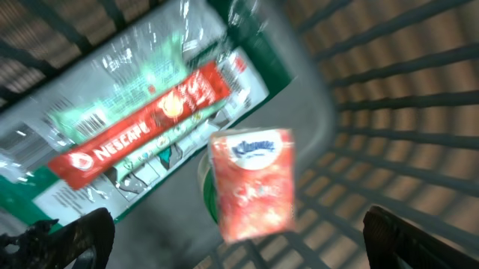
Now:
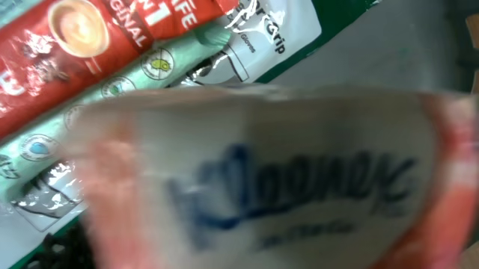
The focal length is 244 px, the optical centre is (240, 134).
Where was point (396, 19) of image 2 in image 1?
[303, 88]
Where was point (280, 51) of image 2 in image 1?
[247, 106]
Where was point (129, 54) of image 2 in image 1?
[188, 114]
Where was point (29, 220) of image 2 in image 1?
[123, 195]
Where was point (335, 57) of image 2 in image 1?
[275, 107]
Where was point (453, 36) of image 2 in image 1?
[329, 96]
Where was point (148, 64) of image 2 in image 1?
[192, 116]
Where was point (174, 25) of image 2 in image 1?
[206, 104]
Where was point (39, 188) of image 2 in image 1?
[130, 177]
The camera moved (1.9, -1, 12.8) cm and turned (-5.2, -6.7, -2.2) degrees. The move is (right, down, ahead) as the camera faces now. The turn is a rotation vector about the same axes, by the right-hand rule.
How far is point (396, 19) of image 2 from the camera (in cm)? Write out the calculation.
Same point in image 1: (303, 88)
Lens distortion: small
With the camera's turn undone = (303, 88) rotated by (5.2, 6.7, 2.2) degrees = (339, 65)
Disparity in x = 339 − 396 = -57 px
Pixels from centre = 339 − 240 = 99 px
Depth = (focal length × move right − pixels from centre × move ahead) ÷ disparity = (244 × 1.9 − 99 × 12.8) ÷ (-57) = (463.6 − 1267.2) ÷ (-57) = -803.6 ÷ (-57) = 14.1 cm
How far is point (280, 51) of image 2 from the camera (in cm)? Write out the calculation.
Same point in image 1: (247, 106)
Lens distortion: small
With the camera's turn undone = (247, 106) rotated by (5.2, 6.7, 2.2) degrees = (278, 84)
Disparity in y = 84 − 51 = 33 px
Pixels from centre = 84 − 134 = -50 px
Depth = (focal length × move down − pixels from centre × move ahead) ÷ disparity = (244 × (-1) − (-50) × 12.8) ÷ 33 = (-244 − (-640)) ÷ 33 = 396 ÷ 33 = 12.0 cm
